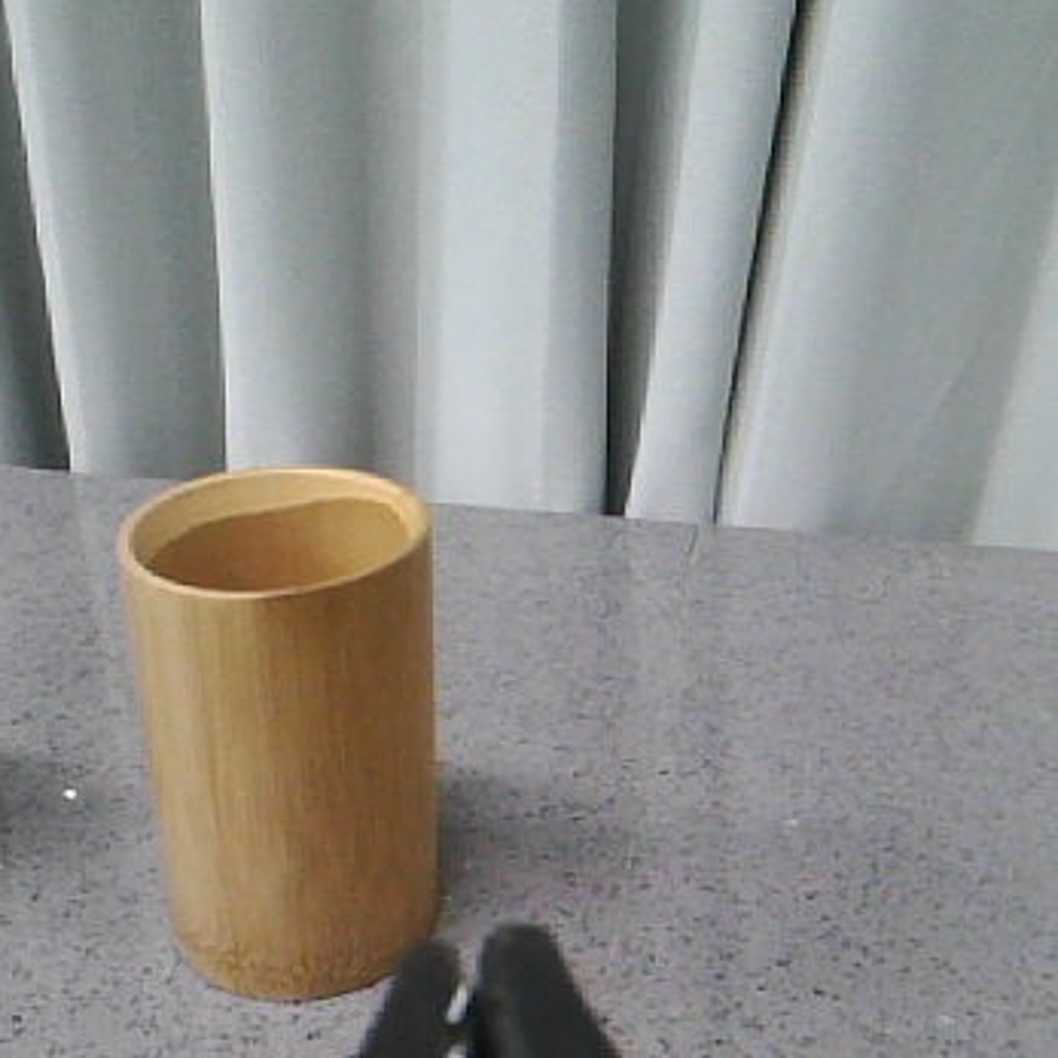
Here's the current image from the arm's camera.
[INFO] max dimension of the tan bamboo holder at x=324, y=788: 14.6 centimetres
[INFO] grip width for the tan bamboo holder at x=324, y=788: 7.4 centimetres
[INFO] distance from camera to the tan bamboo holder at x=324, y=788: 38.3 centimetres
